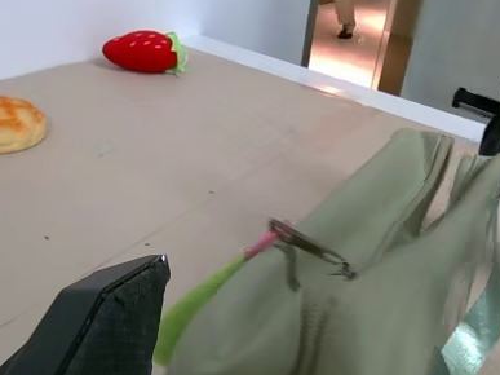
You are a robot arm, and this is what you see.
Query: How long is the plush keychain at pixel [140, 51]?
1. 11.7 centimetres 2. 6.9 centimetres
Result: 1.
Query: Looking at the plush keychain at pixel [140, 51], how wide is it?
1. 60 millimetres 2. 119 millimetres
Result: 1.
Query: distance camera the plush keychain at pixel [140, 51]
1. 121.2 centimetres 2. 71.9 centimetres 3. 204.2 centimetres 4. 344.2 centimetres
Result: 2.
